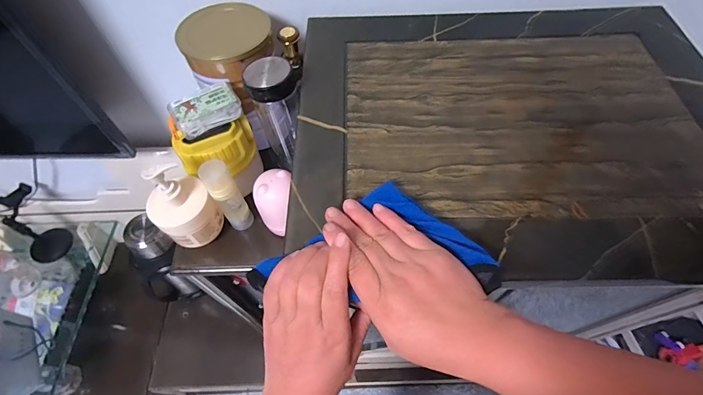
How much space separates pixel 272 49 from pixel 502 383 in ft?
1.595

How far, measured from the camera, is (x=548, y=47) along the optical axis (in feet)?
1.654

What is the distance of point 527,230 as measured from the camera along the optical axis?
35.3cm

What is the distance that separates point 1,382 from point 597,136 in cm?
123.4

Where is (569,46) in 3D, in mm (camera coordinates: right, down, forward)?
(315, -218, 503)

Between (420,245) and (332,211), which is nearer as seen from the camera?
(420,245)

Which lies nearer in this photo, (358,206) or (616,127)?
(358,206)

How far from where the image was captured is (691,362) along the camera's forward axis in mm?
961

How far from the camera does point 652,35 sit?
509 mm

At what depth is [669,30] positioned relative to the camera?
507 millimetres

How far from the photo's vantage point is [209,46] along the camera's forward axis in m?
0.471

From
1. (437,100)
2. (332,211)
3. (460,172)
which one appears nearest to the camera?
(332,211)

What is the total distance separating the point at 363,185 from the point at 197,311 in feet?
3.117

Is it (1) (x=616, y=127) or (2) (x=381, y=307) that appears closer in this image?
(2) (x=381, y=307)

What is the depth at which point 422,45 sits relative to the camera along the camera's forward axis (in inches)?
20.00

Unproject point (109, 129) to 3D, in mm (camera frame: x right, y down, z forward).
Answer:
(-437, -123, 631)

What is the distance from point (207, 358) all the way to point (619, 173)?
46.05 inches

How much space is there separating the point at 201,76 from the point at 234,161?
126 millimetres

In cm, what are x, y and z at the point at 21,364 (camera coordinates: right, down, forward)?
(-77.4, 39.3, 81.8)

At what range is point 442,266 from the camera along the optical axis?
0.297 m

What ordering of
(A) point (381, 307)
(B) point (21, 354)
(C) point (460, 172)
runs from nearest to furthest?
(A) point (381, 307)
(C) point (460, 172)
(B) point (21, 354)

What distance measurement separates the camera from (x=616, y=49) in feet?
1.609

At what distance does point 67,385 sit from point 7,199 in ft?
1.753
